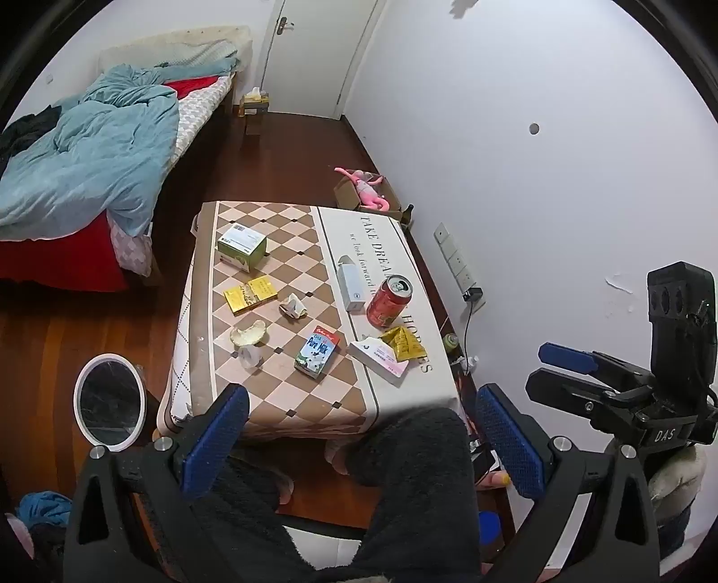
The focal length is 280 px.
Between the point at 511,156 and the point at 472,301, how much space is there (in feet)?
2.02

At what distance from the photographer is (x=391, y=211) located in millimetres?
1360

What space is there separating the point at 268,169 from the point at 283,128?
0.80 meters

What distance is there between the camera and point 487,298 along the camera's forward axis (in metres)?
1.01

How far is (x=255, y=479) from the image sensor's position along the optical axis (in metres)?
0.46

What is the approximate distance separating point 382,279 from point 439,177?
2.721 ft

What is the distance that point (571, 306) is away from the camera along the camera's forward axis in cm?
67.5

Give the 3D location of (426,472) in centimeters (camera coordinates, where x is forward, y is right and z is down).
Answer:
(36.3, 9.8, 25.8)

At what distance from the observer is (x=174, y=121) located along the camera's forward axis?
73.0 cm

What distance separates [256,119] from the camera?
5.533 feet

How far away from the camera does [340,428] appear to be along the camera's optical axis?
50.5cm

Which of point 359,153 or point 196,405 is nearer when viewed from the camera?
point 196,405

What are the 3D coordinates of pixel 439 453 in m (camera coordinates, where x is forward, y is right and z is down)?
(0.378, 0.122, 0.234)

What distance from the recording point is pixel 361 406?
49.6cm

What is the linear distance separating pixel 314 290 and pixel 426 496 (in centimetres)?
46.7

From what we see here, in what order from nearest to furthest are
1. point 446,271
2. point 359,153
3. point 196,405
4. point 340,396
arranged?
point 196,405
point 340,396
point 446,271
point 359,153

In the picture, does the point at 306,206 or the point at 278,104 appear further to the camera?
the point at 278,104

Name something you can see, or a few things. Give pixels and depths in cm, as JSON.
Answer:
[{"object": "table", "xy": [314, 399], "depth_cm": 47.6}]
